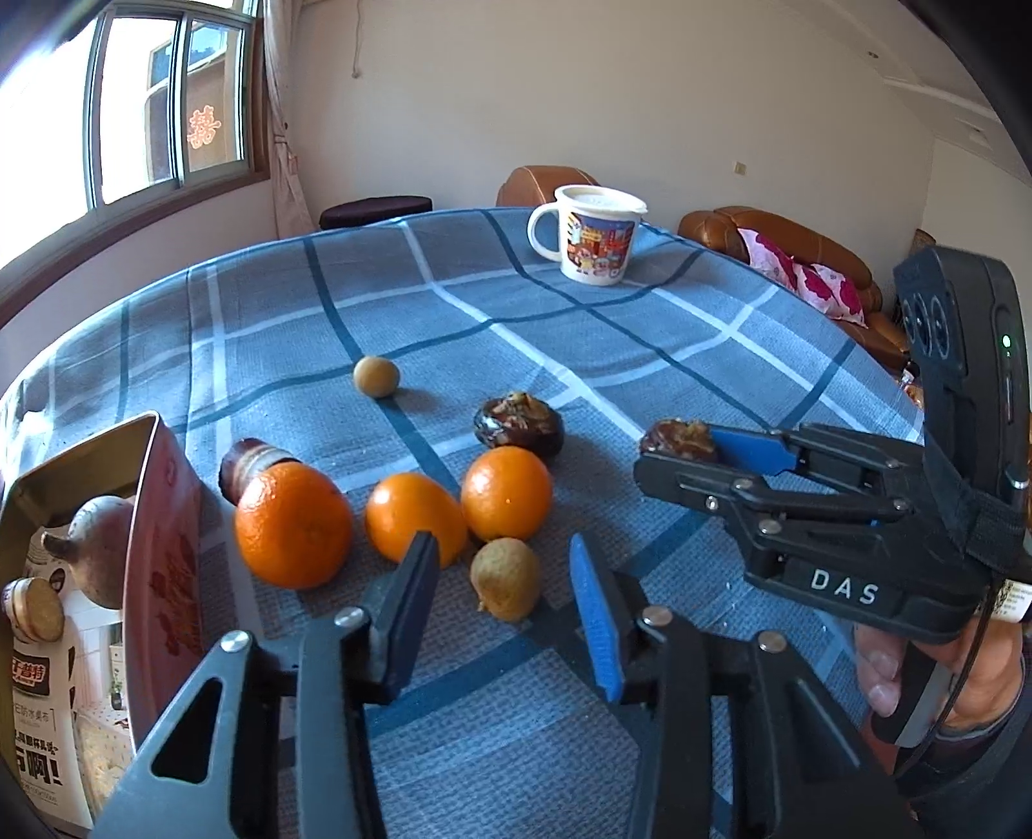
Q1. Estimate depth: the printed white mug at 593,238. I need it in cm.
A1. 35.7 cm

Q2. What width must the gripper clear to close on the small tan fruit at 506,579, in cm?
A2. 2.4 cm

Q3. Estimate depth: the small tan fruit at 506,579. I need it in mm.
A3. 127 mm

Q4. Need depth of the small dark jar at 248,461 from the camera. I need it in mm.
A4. 143 mm

